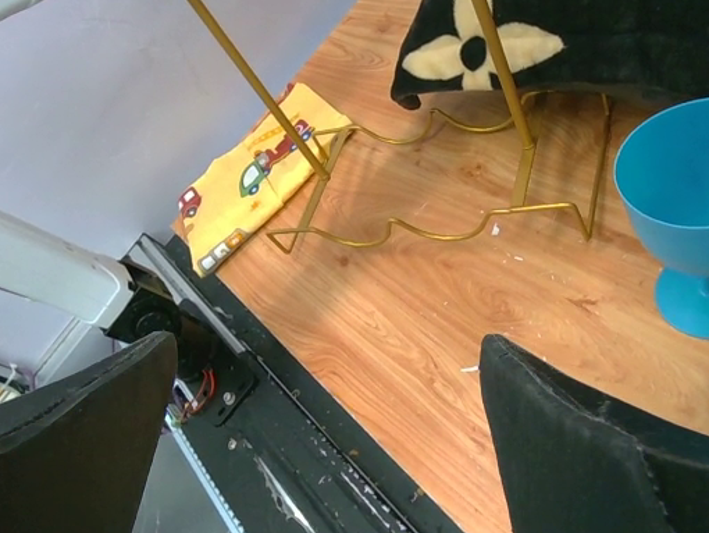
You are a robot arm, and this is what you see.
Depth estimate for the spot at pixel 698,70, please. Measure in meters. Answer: 0.349m
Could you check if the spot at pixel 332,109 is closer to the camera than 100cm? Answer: yes
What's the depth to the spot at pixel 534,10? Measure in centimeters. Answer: 42.5cm
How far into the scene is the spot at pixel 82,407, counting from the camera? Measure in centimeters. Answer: 9.6cm
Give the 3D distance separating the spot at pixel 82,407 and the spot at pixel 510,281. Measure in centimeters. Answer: 43.7cm
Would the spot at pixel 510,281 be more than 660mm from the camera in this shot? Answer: no
